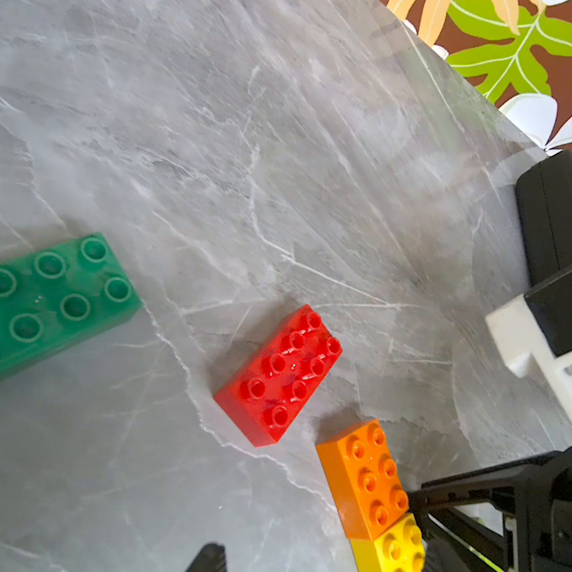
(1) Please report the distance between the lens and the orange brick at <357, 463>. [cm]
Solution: 21.4 cm
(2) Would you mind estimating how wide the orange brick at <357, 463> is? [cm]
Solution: 3.5 cm
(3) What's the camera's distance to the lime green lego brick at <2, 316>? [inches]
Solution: 5.5 in
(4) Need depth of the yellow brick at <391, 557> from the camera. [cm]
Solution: 20.6 cm
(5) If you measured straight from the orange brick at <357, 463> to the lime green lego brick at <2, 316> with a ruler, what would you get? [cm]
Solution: 15.9 cm
